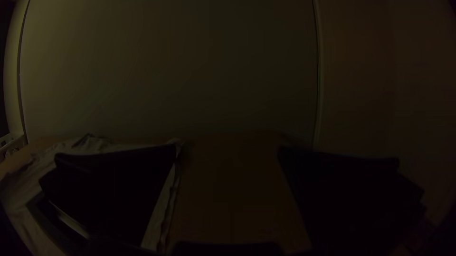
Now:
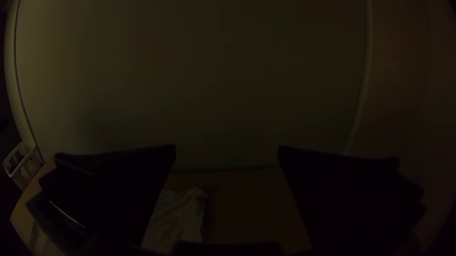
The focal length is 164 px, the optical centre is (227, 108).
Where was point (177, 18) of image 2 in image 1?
[170, 11]
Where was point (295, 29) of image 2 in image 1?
[252, 18]
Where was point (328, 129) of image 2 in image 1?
[293, 99]
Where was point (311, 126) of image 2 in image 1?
[276, 95]
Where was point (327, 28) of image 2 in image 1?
[278, 17]
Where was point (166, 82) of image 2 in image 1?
[158, 55]
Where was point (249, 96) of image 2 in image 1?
[219, 66]
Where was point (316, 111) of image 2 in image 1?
[277, 81]
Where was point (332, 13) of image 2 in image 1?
[282, 7]
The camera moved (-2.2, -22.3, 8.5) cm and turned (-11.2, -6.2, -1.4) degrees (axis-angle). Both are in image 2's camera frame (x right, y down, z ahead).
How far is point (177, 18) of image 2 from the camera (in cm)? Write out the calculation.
In image 1: (170, 11)
Lens distortion: too large to triangulate
Estimated depth ~ 34.4 cm
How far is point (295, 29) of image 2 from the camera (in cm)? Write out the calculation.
In image 1: (252, 18)
Lens distortion: too large to triangulate
Estimated depth ~ 36.8 cm
